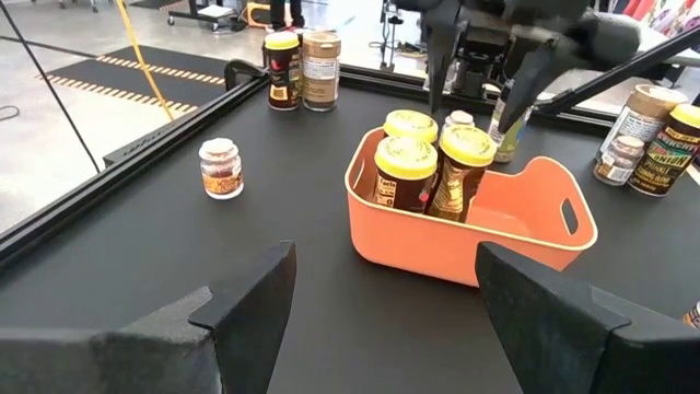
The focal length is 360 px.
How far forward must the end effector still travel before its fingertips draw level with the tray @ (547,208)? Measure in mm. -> 236 mm
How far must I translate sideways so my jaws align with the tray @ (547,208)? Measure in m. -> 0.185 m to the right
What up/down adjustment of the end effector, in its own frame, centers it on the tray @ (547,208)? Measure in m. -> 0.073 m down
